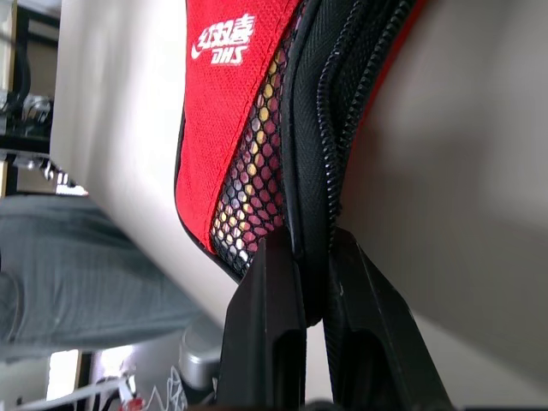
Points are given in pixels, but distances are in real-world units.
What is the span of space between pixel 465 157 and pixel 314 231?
4.7 cm

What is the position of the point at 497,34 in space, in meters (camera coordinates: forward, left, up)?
(0.081, -0.055, 0.041)

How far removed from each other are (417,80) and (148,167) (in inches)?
8.65

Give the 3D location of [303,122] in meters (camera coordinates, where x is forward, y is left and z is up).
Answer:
(0.076, -0.008, 0.019)

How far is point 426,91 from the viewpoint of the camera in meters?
0.093

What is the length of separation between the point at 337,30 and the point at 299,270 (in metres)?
0.055

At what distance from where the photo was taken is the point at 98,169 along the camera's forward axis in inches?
14.74

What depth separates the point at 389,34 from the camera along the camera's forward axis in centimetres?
7.9

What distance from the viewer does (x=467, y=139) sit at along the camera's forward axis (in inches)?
3.42

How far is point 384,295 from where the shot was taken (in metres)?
0.068

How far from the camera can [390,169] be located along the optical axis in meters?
0.103

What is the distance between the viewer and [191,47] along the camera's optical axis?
137 millimetres

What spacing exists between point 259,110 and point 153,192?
0.605ft

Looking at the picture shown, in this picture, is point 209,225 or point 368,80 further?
point 209,225

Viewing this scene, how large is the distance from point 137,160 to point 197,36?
0.573ft

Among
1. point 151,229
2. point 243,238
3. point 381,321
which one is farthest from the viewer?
point 151,229

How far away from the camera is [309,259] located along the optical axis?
7.7cm

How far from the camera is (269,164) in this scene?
0.324ft

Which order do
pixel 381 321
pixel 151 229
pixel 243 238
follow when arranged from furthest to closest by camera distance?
pixel 151 229
pixel 243 238
pixel 381 321

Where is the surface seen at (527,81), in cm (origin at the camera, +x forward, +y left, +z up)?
(7.7, -6.0, 2.9)

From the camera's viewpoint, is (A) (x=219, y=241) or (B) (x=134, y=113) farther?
(B) (x=134, y=113)

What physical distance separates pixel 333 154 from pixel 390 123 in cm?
3.7

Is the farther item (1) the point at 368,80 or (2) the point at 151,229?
(2) the point at 151,229
